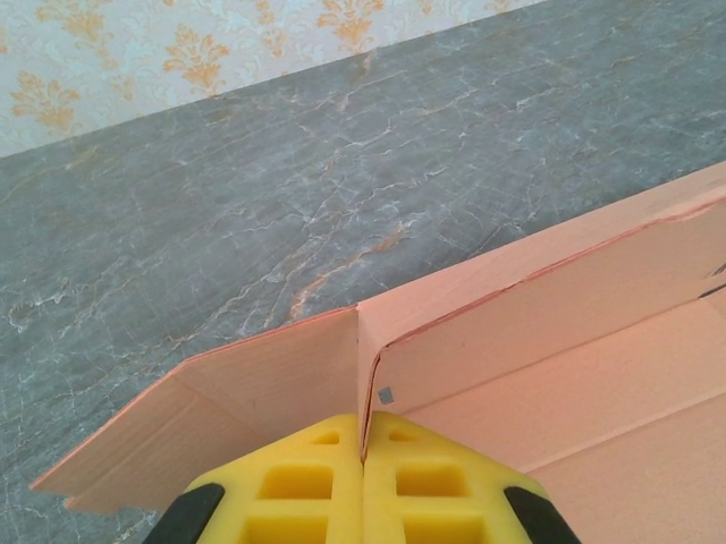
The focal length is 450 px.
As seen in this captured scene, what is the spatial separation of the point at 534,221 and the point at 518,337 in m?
0.112

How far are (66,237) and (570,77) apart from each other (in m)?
0.389

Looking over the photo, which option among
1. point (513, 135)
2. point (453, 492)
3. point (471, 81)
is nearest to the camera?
point (453, 492)

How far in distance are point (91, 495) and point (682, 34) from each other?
0.456 meters

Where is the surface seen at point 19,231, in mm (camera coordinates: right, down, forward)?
(-258, -32, 338)

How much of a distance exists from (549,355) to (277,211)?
18.8 centimetres

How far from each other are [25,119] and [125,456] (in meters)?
0.427

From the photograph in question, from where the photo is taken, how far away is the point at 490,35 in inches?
15.57

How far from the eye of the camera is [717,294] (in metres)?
0.195

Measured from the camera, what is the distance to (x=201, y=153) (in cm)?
36.0

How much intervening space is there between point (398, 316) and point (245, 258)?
0.187 m

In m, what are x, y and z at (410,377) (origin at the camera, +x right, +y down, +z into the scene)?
(0.018, 0.036, 0.152)

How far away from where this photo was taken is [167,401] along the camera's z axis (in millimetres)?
111

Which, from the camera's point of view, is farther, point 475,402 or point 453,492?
point 475,402

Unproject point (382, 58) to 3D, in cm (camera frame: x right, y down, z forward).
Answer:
(2.3, -19.6, 40.6)

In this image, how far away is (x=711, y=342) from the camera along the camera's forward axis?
18.3 cm

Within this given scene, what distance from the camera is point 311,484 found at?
0.072 m

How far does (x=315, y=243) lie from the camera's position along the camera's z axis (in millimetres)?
268

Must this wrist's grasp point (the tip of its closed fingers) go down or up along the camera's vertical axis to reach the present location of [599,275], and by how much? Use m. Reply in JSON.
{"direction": "up", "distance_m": 0.034}

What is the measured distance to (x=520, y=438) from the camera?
0.565 feet

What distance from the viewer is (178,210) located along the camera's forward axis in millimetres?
316

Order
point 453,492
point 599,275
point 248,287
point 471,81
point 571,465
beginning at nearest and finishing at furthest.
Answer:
point 453,492, point 599,275, point 571,465, point 248,287, point 471,81

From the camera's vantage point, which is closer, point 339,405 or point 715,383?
point 339,405

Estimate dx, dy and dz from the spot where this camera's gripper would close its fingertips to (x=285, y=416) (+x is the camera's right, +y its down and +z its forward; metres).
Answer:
(-0.023, 0.009, 0.041)

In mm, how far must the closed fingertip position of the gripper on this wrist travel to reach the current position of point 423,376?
66

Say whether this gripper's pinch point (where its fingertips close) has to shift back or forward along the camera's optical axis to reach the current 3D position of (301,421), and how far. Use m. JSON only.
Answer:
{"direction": "forward", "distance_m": 0.045}
